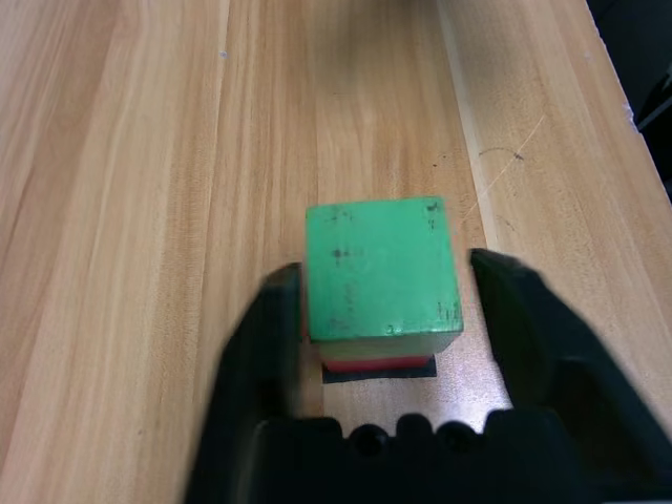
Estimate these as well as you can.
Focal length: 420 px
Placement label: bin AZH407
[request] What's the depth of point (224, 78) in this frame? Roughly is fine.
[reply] Around 256 millimeters.
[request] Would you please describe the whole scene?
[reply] A gripper's two dark, blurry jaws reach in from the bottom of the view, on either side of a block with a scuffed green top. Some red and black can be seen just below the block, and the surface around it is light wood with a few scratches. A dark area is visible past the edge of the wood at the upper right.
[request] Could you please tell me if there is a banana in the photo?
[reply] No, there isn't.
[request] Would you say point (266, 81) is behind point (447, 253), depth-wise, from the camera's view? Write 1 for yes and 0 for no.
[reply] 1
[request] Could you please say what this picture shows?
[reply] A block with a green top sits between the dark jaws of a gripper above a wooden surface.
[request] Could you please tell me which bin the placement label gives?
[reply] Bin AZH407
